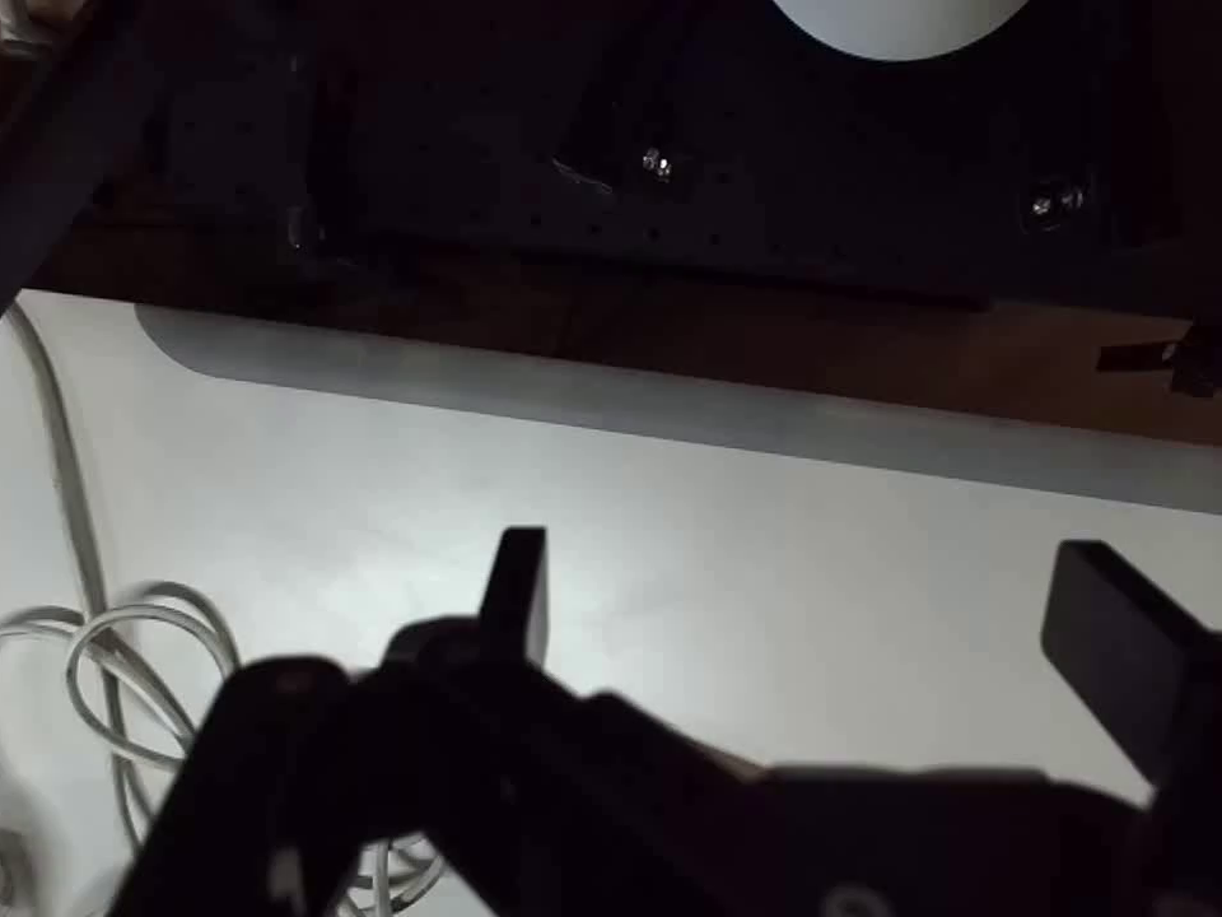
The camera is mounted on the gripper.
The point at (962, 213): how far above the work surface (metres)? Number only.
0.000

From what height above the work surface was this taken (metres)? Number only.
0.505

